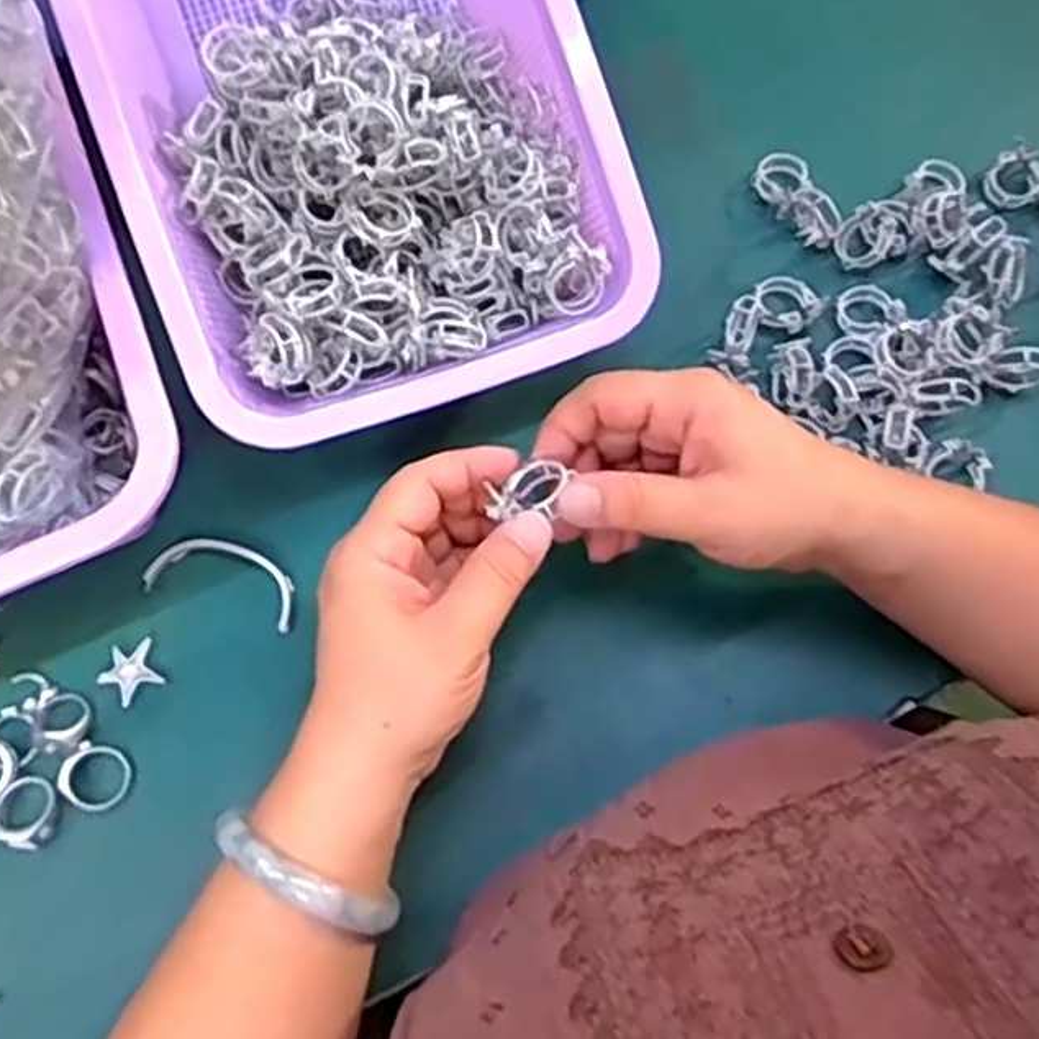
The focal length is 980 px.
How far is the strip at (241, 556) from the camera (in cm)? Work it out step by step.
Edges: (144, 570), (294, 616)
Physical size ≈ 6.6 cm
Apparent size = √((294 − 144)² + (616 − 570)²) = 157 px
Depth = focal length × physical size / apparent size = 980 × 6.6 / 157 = 41.2 cm
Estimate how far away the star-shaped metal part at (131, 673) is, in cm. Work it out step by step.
Edges: (96, 681), (153, 644)
Physical size ≈ 2.7 cm
Apparent size = √((153 − 96)² + (681 − 644)²) = 68 px
Depth = focal length × physical size / apparent size = 980 × 2.7 / 68 = 38.9 cm
